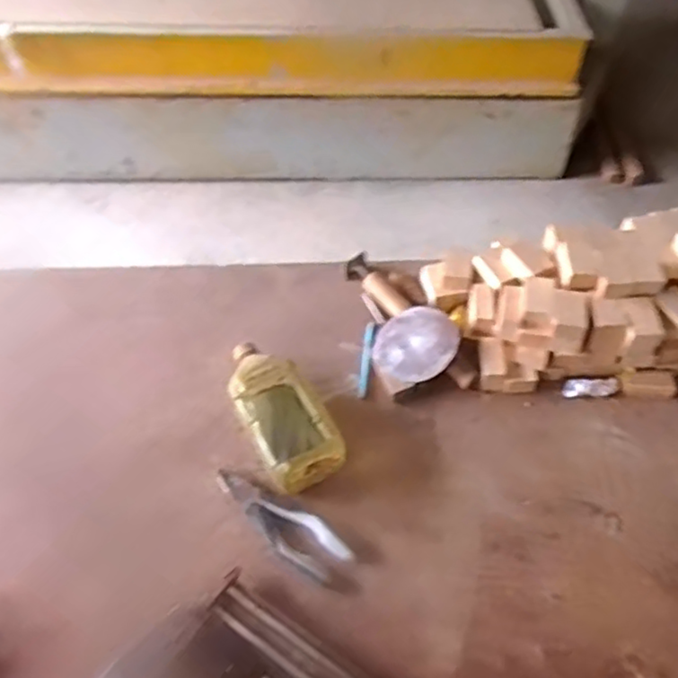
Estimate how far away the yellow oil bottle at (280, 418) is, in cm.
82.4
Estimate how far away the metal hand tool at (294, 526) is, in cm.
76.9
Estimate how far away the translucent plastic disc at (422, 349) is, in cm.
90.7
